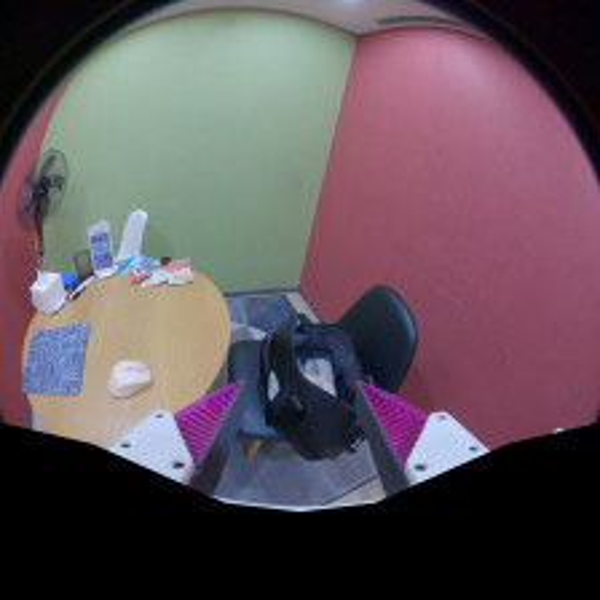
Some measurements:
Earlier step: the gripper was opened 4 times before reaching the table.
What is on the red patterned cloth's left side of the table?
The patterned cloth on the table is blue, not red, and nothing is seen on it.
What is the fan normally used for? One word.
Cooling
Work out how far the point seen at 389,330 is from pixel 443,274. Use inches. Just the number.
18.4
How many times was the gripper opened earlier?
The gripper was opened 4 times.
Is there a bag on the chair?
Yes, a black one.
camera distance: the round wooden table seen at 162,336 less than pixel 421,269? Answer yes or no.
Yes.
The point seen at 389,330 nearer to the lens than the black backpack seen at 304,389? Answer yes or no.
No.
